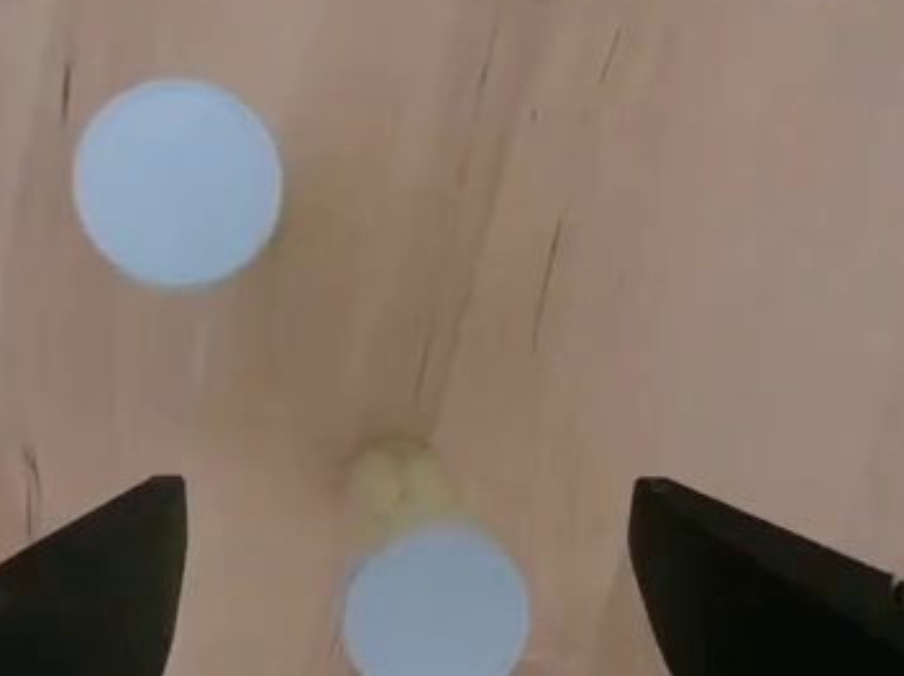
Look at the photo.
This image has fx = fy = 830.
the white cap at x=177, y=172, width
2.6 cm
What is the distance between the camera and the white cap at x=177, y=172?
10.4 cm
